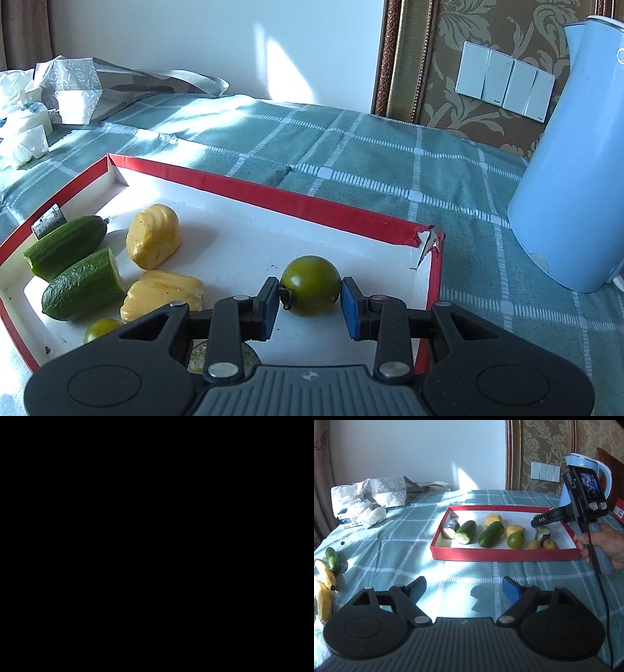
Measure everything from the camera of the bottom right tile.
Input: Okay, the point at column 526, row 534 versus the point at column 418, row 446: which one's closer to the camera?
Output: Comparing how far the point at column 526, row 534 and the point at column 418, row 446 are from the camera, the nearer is the point at column 526, row 534.
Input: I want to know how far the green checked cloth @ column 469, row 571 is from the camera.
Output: The green checked cloth @ column 469, row 571 appears at a camera distance of 25.5 cm.
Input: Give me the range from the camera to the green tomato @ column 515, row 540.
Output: The distance from the camera to the green tomato @ column 515, row 540 is 27.0 cm.
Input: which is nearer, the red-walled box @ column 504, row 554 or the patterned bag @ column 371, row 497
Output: Of the red-walled box @ column 504, row 554 and the patterned bag @ column 371, row 497, the lower depth value goes to the red-walled box.
